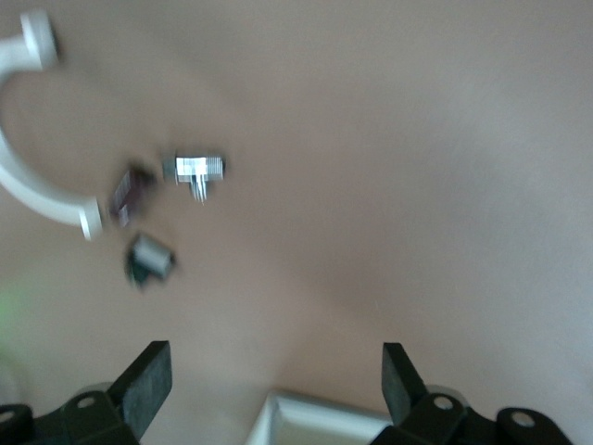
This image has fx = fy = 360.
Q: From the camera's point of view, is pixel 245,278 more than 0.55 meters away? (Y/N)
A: N.
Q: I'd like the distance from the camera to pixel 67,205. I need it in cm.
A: About 37.8 centimeters.
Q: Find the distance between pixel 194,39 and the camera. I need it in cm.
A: About 29.8 centimeters.
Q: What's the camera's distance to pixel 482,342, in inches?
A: About 18.4 inches.
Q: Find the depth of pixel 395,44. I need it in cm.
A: About 29.1 centimeters.
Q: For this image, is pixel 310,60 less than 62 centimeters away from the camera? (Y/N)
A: Y.
